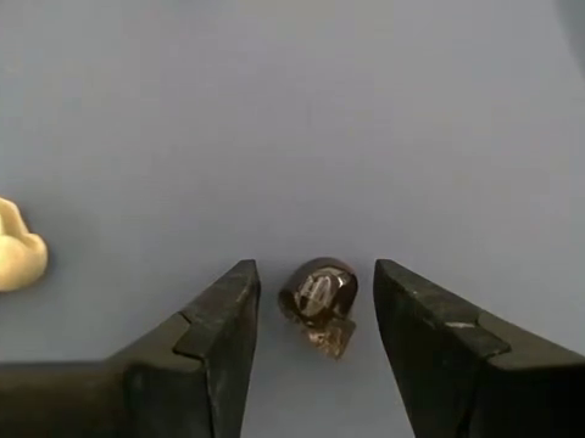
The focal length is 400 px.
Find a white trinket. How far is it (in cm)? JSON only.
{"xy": [0, 245], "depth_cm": 8.7}
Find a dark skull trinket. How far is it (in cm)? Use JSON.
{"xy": [319, 302], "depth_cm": 10.0}
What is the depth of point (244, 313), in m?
0.086
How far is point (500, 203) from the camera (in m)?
0.121
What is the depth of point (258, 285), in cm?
10.4
